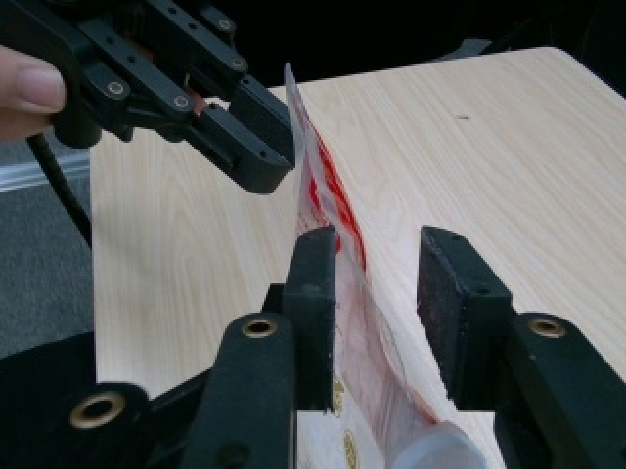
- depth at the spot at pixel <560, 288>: 32.7 cm
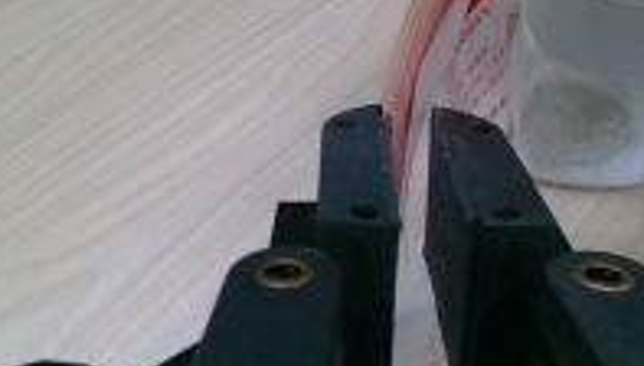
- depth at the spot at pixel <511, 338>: 8.4 cm
